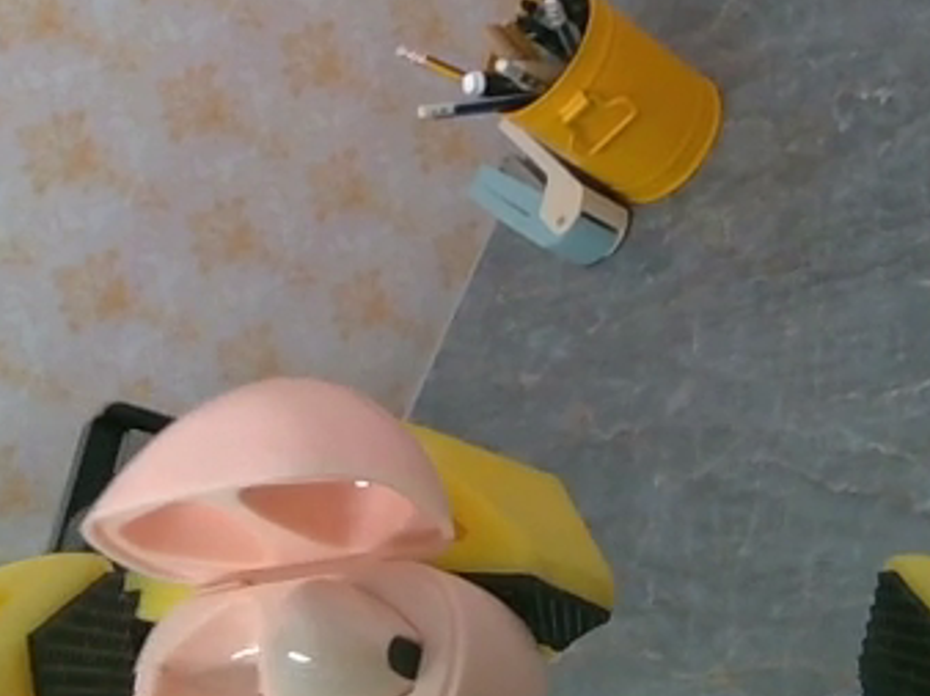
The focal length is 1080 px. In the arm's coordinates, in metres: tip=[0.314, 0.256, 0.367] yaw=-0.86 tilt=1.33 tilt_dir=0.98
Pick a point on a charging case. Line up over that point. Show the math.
Charging case: pixel (317, 636)
Spot straight below the gripper: below the picture
Gap right in the picture ≈ -0.027 m
Gap up in the picture ≈ 0.004 m
Picture right, in the arm's axes = (cos(yaw), sin(yaw)) = (cos(-0.86), sin(-0.86)) = (0.652, -0.758)
Picture up, in the arm's axes = (-sin(yaw), cos(yaw)) = (0.758, 0.652)
Move = gap right * picture right + gap up * picture up = -0.027 * (0.652, -0.758) + 0.004 * (0.758, 0.652) = (-0.015, 0.023) m
Goal = tip + move = (0.314, 0.256) + (-0.015, 0.023) = (0.299, 0.279) m
Distance to move = sqrt((-0.015)^2 + 0.023^2) = 0.027 m
Lined up already (within 0.02 m)? 0.027 >= 0.02, so no
